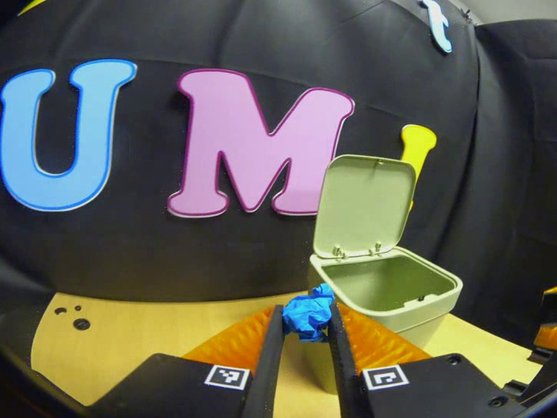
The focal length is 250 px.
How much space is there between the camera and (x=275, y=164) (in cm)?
46.9

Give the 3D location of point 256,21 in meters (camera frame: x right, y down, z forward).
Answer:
(-0.053, -0.391, 0.330)

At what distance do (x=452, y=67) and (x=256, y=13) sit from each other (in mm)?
672

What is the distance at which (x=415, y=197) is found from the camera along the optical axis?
0.67 metres

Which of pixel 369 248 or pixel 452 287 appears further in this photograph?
pixel 369 248

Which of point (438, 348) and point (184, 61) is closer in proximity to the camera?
point (184, 61)

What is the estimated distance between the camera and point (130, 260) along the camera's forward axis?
44.4 cm

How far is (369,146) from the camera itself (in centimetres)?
53.3

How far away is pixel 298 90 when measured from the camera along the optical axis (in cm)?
42.5

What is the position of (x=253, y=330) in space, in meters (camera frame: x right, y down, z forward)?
(-0.013, 0.066, 0.105)

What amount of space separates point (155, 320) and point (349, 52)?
846mm

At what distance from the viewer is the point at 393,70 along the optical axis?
47.0 cm

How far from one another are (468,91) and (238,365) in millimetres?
1040

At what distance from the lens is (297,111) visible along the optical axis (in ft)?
1.44

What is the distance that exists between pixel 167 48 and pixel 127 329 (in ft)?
2.21

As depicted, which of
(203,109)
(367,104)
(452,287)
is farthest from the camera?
(367,104)

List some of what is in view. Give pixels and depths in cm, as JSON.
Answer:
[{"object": "crumpled paper", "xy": [308, 313], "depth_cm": 12.3}]

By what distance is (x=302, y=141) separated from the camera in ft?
1.53
